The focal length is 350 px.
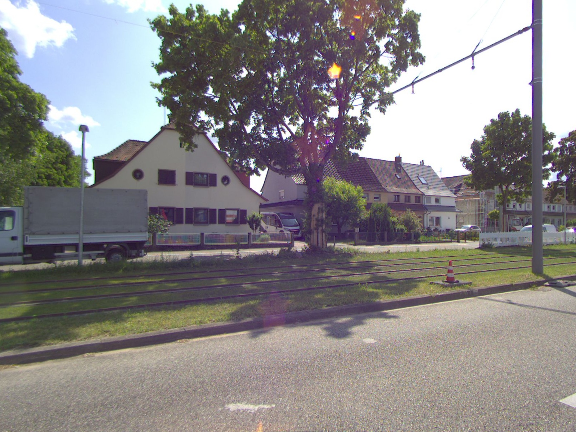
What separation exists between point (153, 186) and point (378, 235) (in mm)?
18730

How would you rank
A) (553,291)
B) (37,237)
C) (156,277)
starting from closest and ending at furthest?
(553,291)
(156,277)
(37,237)

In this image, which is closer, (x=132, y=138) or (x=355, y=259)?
(x=355, y=259)

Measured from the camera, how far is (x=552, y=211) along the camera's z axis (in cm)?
6123

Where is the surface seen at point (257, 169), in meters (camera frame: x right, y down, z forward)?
(-1.97, -2.89, 23.26)

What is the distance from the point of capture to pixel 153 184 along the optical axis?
2720 cm

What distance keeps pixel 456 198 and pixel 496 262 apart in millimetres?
45681

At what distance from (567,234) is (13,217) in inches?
1442

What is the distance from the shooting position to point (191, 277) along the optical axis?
10.3 metres

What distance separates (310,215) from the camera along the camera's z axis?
18.0m

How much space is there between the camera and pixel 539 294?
762cm

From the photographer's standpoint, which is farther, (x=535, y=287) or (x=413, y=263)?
(x=413, y=263)

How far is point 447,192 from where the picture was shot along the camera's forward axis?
161 ft

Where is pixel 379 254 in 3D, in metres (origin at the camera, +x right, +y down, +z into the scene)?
(4.37, 1.77, 16.60)

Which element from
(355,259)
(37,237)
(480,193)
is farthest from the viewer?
(480,193)

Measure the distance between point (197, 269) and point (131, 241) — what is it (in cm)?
384

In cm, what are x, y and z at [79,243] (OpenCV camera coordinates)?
(-753, 94, 1329)

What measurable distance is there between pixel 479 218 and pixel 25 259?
180ft

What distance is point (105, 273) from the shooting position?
430 inches

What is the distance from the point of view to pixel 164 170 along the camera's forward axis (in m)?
27.5

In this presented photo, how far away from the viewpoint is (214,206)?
29.2m

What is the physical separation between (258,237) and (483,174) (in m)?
17.9

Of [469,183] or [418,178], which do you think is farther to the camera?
[418,178]
